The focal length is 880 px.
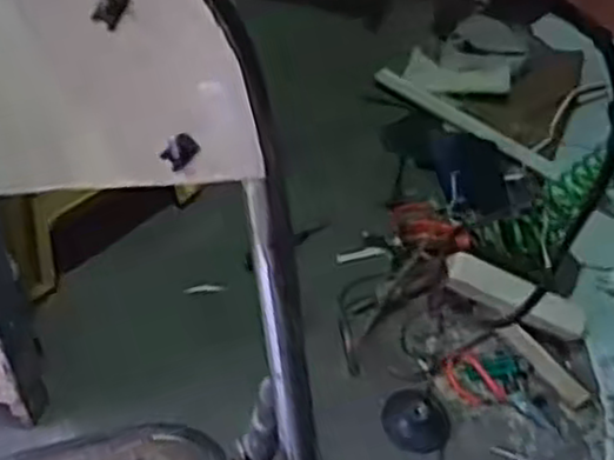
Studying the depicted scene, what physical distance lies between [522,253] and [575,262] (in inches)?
3.71

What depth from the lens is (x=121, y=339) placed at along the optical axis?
3.911ft

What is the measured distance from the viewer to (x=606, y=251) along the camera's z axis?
1.287m

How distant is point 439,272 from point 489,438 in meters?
0.231

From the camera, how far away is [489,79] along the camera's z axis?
1.549 meters

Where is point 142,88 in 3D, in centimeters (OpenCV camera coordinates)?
(-7.9, -6.8, 42.4)

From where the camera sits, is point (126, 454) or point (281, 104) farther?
point (281, 104)

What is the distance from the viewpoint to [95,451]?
0.566 meters

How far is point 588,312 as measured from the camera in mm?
1221

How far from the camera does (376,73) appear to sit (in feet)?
5.136

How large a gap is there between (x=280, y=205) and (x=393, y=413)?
714 millimetres

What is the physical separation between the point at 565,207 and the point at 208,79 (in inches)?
39.28

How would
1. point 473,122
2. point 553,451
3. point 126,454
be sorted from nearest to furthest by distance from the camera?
point 126,454 < point 553,451 < point 473,122

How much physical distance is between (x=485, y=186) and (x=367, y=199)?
0.189 meters

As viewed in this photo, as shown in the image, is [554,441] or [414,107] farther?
[414,107]

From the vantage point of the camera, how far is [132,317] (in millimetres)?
1190

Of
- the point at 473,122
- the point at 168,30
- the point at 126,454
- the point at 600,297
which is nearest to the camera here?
the point at 168,30

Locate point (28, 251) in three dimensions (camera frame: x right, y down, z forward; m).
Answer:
(-0.358, 0.027, 1.146)

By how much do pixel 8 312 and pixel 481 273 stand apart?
0.579 meters

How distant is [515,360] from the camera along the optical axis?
1.167 meters

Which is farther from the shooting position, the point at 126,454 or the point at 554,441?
the point at 554,441

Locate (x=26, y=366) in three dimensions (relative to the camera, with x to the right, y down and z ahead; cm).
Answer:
(-31.0, 15.1, 99.0)

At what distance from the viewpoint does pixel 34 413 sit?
1.041 meters
